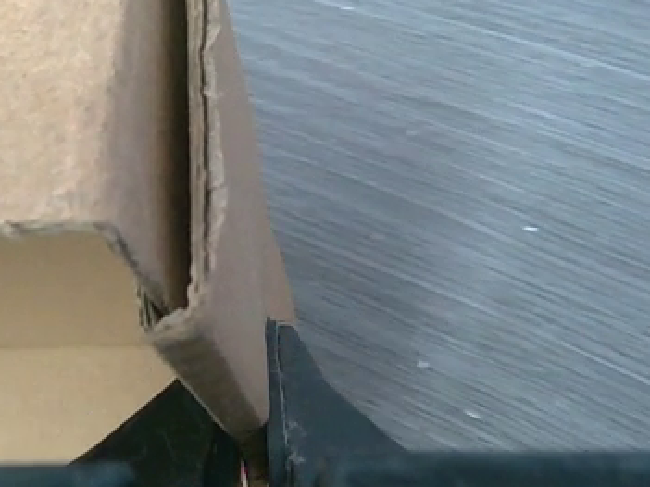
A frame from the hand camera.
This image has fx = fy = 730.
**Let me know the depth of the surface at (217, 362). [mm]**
83 millimetres

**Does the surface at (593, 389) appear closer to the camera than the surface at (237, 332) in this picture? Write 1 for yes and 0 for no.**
0

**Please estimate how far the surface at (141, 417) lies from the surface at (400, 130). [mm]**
192 millimetres

